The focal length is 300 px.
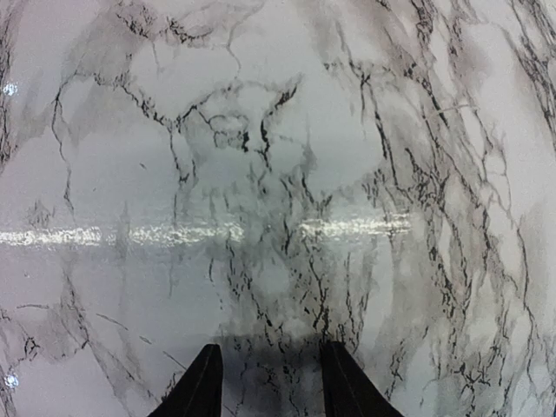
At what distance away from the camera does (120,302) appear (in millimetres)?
96

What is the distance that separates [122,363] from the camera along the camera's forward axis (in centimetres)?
9.5

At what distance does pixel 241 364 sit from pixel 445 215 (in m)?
0.090

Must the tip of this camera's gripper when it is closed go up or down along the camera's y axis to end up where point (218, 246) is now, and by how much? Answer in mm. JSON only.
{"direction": "up", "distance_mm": 39}

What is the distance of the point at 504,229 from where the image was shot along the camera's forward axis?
0.316 feet

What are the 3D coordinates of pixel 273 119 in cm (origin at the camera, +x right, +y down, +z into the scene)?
(0.1, -2.9, 9.8)

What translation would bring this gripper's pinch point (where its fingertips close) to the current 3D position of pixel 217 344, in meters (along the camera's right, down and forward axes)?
(-0.019, -0.004, 0.001)

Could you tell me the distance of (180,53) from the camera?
10.0 cm

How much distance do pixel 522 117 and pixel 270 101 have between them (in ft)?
0.376

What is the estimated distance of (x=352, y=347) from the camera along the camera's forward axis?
9.5 cm

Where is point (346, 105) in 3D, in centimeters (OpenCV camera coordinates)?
(2.6, -3.5, 9.9)

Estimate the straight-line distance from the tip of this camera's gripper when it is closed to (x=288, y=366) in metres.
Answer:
0.007

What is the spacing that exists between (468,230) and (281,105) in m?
0.084

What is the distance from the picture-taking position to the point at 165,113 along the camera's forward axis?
0.099 meters

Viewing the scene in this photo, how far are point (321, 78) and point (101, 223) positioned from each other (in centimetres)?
9.5

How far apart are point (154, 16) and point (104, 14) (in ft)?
0.090

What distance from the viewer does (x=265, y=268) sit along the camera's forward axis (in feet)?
0.316

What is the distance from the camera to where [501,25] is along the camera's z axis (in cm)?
10.1

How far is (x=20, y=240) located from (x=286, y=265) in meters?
0.113

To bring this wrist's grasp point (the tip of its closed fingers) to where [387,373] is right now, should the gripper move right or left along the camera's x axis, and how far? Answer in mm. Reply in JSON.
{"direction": "right", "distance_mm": 42}

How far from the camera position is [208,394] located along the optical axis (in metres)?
0.076

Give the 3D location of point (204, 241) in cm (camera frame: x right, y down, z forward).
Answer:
(-2.2, 1.1, 9.7)
